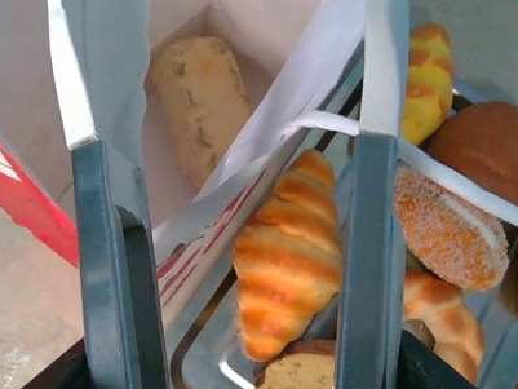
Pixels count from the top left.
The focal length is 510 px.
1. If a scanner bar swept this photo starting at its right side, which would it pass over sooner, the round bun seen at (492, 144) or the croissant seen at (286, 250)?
The round bun
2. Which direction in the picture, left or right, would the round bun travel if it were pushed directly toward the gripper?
Left
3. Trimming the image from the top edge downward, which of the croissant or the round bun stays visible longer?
The croissant
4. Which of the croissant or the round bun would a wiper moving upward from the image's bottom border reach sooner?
The croissant
